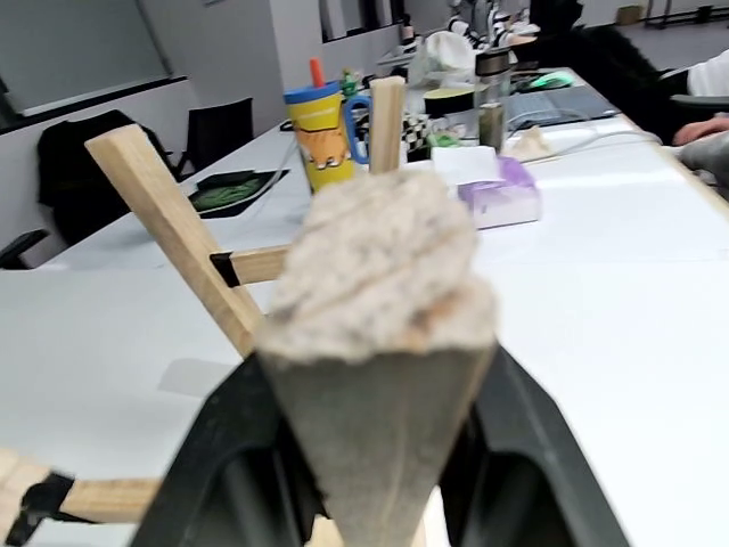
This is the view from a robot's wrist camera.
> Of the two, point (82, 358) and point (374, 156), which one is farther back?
point (82, 358)
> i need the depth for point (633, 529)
about 7.7 in
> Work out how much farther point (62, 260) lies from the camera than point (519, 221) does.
about 8.6 in
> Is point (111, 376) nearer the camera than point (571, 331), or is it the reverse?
point (571, 331)
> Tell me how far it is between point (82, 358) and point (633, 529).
about 22.0 in
